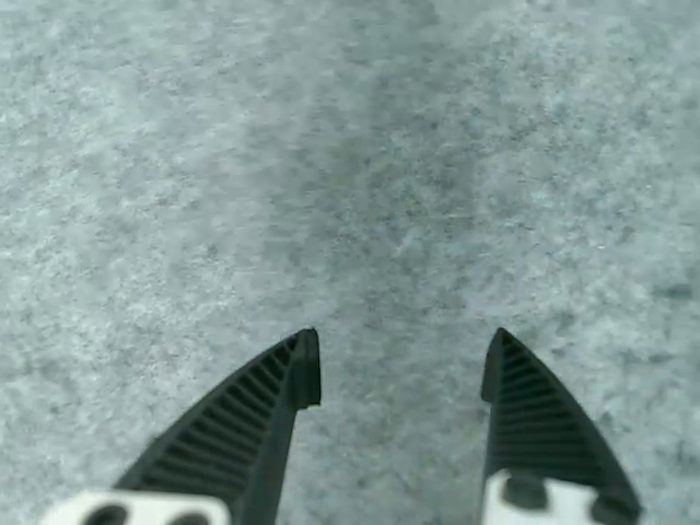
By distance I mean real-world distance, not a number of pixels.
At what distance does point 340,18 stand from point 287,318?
0.348 ft

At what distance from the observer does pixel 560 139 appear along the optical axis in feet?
0.564

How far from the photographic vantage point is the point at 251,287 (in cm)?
17.5

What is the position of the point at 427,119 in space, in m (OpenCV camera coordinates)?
(0.027, -0.050, 0.172)

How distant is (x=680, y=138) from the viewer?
17.2 centimetres

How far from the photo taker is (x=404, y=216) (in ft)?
0.568

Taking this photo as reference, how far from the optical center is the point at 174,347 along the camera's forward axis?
176 mm

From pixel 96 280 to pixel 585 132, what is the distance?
17.8 centimetres

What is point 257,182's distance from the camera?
0.569 ft

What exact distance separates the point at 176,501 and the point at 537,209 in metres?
0.146

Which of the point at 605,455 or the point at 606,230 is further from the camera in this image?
the point at 606,230

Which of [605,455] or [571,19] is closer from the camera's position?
[605,455]

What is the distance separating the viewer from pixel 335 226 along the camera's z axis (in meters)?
0.174

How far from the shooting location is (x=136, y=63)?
172 millimetres

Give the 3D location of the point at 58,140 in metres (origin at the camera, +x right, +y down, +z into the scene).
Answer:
(-0.101, -0.043, 0.173)

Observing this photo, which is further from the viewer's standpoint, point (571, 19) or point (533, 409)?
point (571, 19)

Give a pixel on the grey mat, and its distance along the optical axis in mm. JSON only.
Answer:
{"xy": [327, 130], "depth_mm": 172}

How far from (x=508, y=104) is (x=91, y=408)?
7.15 inches
